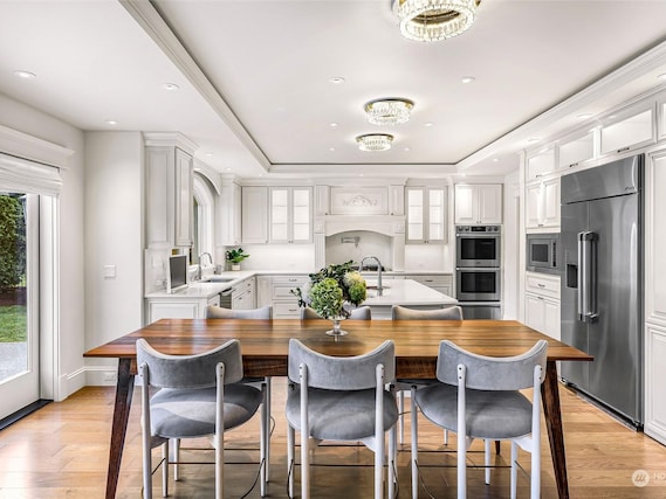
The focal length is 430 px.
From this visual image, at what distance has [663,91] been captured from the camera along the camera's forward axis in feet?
9.28

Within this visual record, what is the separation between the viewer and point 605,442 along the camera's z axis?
286 centimetres

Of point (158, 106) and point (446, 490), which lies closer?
point (446, 490)

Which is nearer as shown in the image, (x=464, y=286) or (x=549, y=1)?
(x=549, y=1)

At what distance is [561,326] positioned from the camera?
402 centimetres

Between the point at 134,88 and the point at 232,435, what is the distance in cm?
248

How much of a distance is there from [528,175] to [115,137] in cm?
429

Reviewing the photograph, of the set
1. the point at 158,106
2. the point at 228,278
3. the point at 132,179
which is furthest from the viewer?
the point at 228,278

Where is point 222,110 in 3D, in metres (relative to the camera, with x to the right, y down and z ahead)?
(-0.92, -1.17, 3.64)

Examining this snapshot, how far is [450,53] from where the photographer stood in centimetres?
269

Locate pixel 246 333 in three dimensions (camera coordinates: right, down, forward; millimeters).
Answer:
(-492, 480, 2471)

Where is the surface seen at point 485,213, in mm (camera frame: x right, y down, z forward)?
(2491, -593, 6984)

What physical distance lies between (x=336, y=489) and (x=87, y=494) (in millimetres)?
1320

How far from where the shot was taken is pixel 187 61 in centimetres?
274

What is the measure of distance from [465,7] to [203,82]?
191cm

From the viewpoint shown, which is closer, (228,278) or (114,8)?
(114,8)

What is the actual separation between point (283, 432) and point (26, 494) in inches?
57.9

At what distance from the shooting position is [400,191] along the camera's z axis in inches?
279

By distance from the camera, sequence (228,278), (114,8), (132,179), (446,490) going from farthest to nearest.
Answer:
(228,278) → (132,179) → (446,490) → (114,8)

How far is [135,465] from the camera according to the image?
2.62 meters

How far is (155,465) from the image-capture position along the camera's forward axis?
264cm

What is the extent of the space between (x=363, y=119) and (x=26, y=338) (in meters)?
3.51

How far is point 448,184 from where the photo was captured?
7.10 meters
